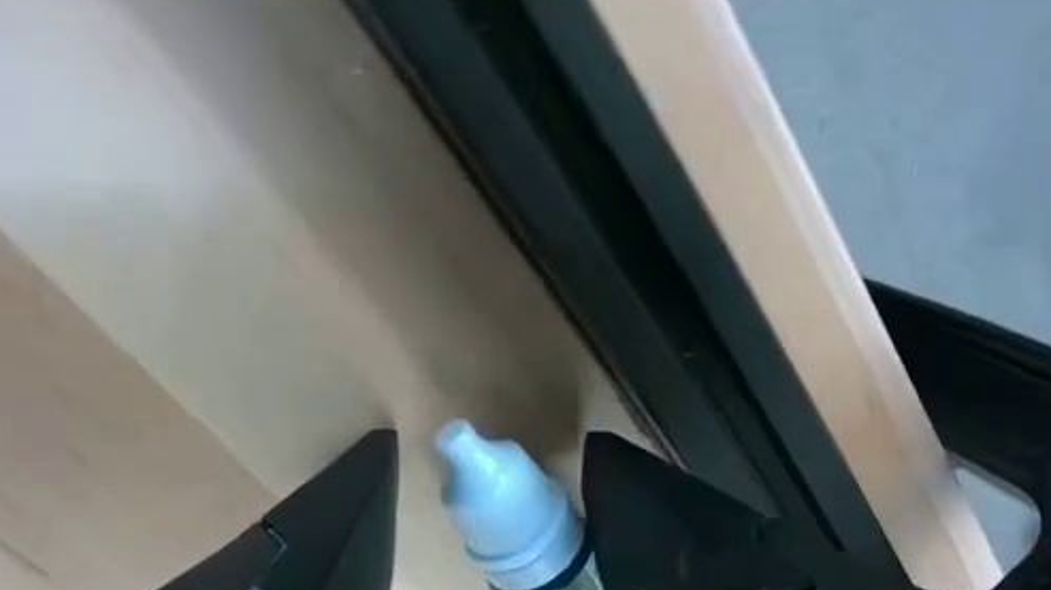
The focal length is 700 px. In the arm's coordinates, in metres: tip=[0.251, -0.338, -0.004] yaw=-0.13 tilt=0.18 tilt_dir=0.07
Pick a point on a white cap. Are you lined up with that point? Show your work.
White cap: at (510, 505)
Spot straight below the gripper: (506, 474)
Error right in the picture ≈ -0.001 m
Error up in the picture ≈ 0.000 m
Picture right, in the arm's axes = (cos(yaw), sin(yaw)) = (cos(-0.13), sin(-0.13)) = (0.992, -0.130)
Picture up, in the arm's axes = (-sin(yaw), cos(yaw)) = (0.130, 0.992)
Move = error right × picture right + error up × picture up = -0.001 × (0.992, -0.130) + 0.000 × (0.130, 0.992) = (-0.001, 0.000) m
Target = tip + move = (0.251, -0.338) + (-0.001, 0.000) = (0.250, -0.338) m
Length of the move = √((-0.001)² + 0.000²) = 0.001 m
Lined up (within 0.02 m)? 0.001 < 0.02, so yes
